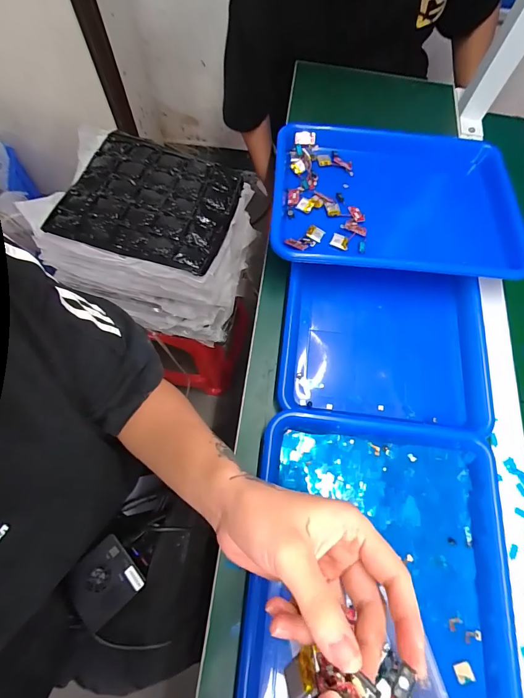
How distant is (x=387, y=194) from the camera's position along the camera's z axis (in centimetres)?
57.1

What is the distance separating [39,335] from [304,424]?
0.27m

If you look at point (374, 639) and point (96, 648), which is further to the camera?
point (96, 648)

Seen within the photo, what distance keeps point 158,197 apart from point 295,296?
14.21 inches

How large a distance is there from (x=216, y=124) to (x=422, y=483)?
143.7 cm

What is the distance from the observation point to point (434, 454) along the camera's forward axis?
0.39m

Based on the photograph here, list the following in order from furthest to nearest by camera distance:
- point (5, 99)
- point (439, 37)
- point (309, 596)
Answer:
point (5, 99), point (439, 37), point (309, 596)

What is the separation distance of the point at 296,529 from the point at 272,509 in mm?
20

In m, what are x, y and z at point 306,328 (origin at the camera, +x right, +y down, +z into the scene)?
(0.058, -0.027, 0.452)

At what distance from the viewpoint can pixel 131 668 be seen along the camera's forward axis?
0.43 m

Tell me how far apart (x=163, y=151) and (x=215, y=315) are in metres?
0.33

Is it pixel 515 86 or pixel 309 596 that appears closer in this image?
pixel 309 596

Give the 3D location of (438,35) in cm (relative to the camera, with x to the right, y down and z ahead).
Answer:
(39.7, -70.5, 77.2)

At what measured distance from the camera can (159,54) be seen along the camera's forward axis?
3.819ft

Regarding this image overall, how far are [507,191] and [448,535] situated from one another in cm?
49.8

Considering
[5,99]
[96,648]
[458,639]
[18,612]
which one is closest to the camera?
[18,612]

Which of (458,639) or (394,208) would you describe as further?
(394,208)

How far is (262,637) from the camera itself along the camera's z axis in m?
0.34

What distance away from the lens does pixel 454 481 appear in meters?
0.38

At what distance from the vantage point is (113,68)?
1.00 m

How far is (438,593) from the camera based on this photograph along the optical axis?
13.58 inches

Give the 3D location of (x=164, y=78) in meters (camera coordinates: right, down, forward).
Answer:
(-0.349, -0.969, 1.231)

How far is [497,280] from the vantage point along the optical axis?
0.43 metres
